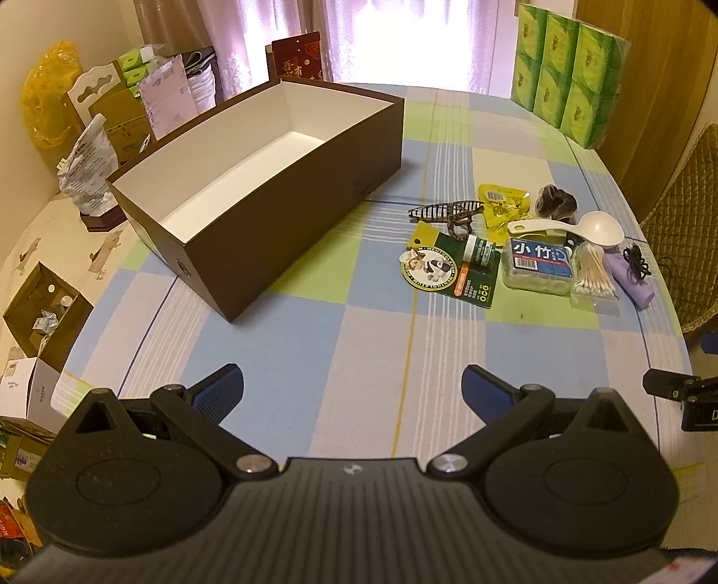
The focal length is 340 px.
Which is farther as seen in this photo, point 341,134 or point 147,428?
point 341,134

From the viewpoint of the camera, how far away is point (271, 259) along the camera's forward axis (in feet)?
1.141

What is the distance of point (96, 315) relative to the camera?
35.2cm

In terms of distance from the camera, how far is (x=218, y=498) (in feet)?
0.157

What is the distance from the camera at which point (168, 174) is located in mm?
423

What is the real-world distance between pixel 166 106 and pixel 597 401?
146.3cm

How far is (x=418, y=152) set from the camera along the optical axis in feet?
1.698

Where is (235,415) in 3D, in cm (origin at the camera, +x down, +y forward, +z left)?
(11.9, 27.7, 10.8)

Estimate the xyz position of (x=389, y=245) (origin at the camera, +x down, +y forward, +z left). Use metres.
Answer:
(-0.047, 0.397, -0.043)

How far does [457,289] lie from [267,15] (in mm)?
1602

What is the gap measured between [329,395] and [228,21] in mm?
1789

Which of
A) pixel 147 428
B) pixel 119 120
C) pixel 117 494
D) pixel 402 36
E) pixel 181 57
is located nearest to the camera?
pixel 117 494

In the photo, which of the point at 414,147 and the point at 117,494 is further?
the point at 414,147

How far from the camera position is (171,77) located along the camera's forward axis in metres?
1.028

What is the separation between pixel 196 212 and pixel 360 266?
0.270 metres

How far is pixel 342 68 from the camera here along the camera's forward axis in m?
1.375

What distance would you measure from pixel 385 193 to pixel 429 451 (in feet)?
1.104

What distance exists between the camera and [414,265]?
1.222 ft

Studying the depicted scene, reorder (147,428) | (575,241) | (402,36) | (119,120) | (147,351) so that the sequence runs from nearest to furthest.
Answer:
(147,428)
(147,351)
(575,241)
(119,120)
(402,36)

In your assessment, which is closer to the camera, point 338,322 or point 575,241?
point 338,322

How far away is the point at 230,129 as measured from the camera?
1.561ft

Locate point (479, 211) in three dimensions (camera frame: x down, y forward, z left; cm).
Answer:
(-10.1, 42.8, -17.2)

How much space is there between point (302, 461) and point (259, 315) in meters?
0.296
